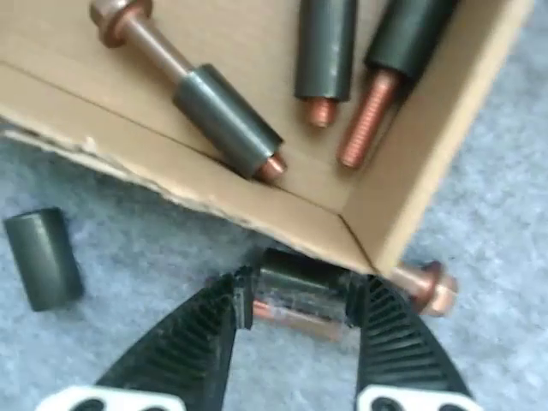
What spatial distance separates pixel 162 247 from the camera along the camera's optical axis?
145 millimetres

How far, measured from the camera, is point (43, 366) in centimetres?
15.6

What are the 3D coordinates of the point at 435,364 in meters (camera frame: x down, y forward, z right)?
(0.034, 0.082, 0.032)

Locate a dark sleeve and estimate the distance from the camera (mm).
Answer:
(300,276), 129 mm

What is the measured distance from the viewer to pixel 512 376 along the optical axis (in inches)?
5.81

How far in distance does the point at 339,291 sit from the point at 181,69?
8.6cm

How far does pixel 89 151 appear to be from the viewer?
0.090m

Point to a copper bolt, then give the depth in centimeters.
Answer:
[423, 286], 12.9 centimeters

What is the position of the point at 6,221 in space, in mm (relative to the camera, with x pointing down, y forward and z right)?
(5, 130, -94)

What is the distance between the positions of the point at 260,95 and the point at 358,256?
0.218 feet

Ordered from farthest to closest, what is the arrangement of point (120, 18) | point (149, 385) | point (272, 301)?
point (272, 301)
point (120, 18)
point (149, 385)

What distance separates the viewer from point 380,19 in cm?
11.9

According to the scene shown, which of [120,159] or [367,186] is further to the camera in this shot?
[367,186]

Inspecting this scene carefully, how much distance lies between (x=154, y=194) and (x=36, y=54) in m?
0.062

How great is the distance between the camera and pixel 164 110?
0.439 feet

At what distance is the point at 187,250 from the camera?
0.474 ft

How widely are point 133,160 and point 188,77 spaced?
3.5cm

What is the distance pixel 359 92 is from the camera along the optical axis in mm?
129

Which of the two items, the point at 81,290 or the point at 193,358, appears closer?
the point at 193,358
